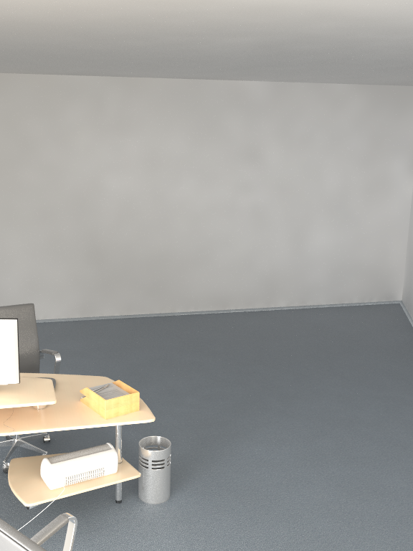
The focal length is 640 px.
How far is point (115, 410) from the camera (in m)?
3.729
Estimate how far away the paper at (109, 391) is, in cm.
375.1
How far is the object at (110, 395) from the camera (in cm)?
374.7
